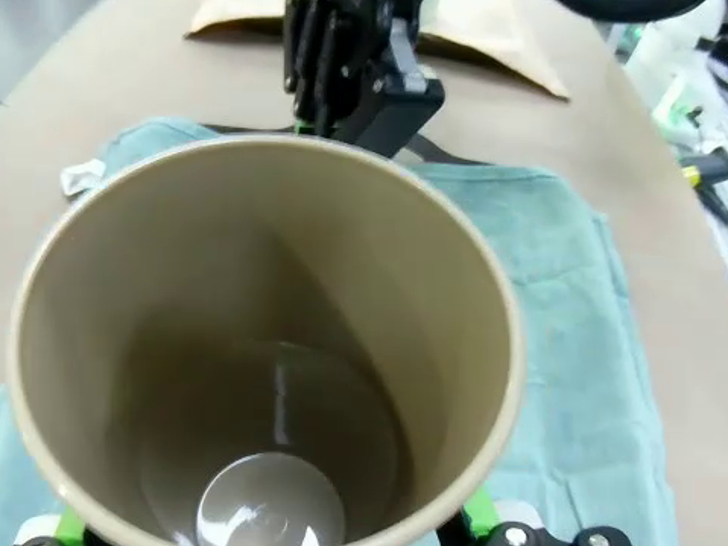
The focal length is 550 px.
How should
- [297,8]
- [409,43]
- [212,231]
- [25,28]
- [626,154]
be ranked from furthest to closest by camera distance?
[25,28], [626,154], [297,8], [409,43], [212,231]

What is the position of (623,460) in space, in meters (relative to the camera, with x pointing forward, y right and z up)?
(0.240, 0.129, -0.090)

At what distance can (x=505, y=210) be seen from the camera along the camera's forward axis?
1.131 ft

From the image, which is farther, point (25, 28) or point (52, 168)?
point (25, 28)

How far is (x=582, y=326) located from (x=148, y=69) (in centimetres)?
39.0

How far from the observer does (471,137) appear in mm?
422

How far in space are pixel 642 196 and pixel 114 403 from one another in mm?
425

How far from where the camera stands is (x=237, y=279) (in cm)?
14.1

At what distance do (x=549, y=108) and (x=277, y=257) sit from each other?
417 millimetres

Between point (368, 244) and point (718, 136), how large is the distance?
0.921 m

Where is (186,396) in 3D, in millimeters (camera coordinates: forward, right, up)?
(154, -52, -36)

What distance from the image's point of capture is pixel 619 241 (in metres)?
0.374

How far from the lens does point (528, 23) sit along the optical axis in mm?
610

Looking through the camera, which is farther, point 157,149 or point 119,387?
point 157,149

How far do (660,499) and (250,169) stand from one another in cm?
26.2

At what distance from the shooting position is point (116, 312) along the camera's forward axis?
0.115 meters

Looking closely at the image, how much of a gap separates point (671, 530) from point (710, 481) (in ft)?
0.158

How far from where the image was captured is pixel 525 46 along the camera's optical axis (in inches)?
20.79

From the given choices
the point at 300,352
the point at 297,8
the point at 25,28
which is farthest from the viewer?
the point at 25,28

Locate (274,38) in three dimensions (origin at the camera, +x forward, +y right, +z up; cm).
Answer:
(48.3, -8.1, 22.1)

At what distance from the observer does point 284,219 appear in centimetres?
13.0

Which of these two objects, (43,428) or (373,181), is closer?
(43,428)

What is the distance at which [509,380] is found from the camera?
0.304 feet
